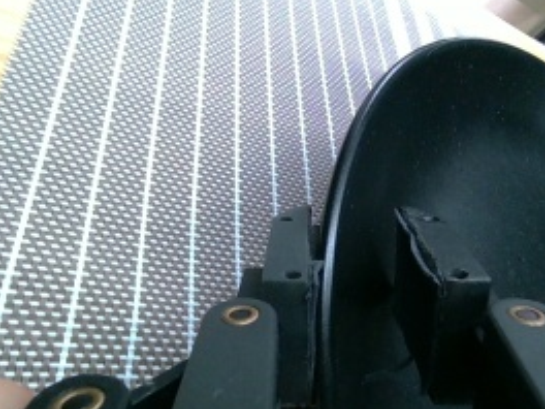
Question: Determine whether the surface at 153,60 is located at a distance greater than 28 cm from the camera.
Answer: Nope

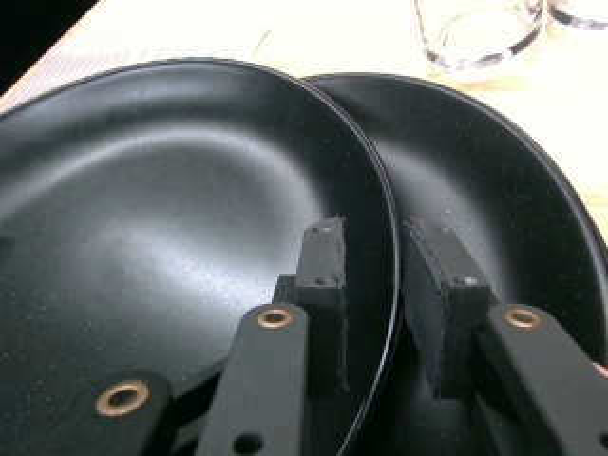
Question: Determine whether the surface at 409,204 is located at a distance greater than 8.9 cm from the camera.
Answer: Yep

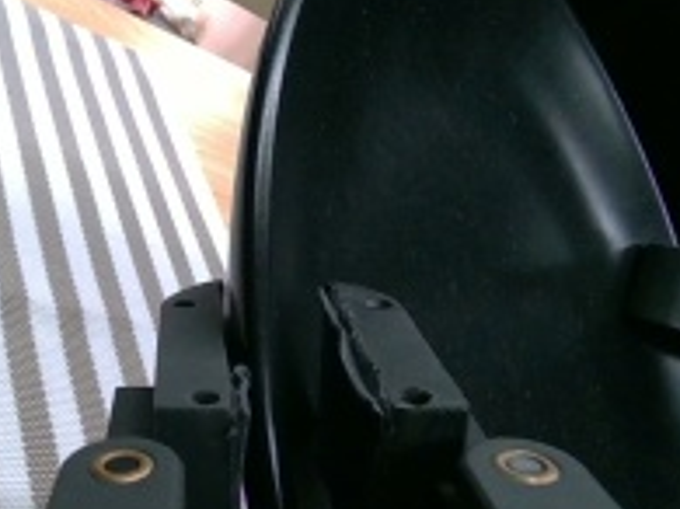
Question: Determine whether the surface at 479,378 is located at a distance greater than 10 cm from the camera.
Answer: Yep

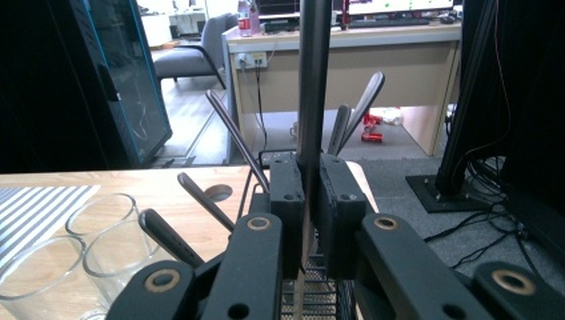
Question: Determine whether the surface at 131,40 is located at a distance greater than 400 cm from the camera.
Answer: Nope

